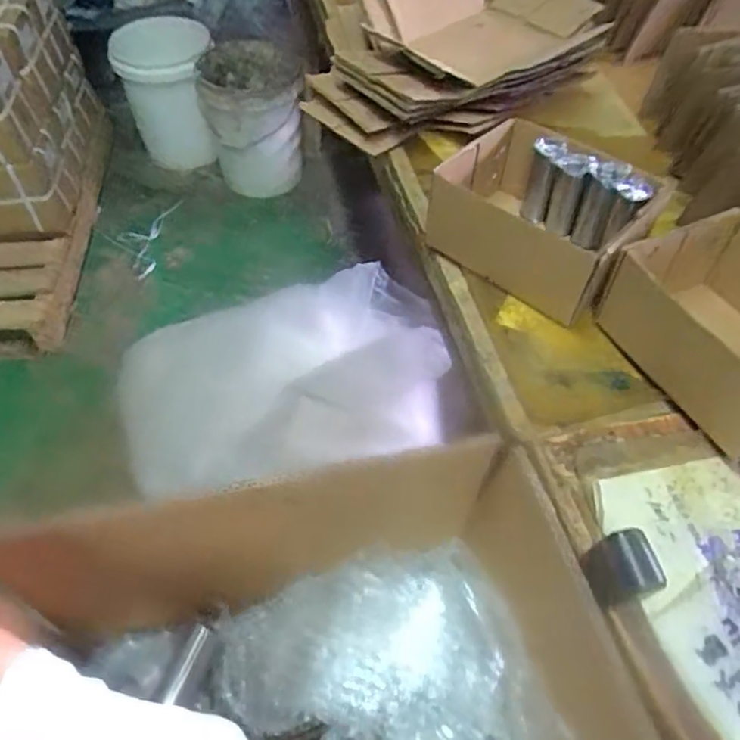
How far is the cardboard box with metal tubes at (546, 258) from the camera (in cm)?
62.7
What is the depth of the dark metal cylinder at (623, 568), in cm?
34.3
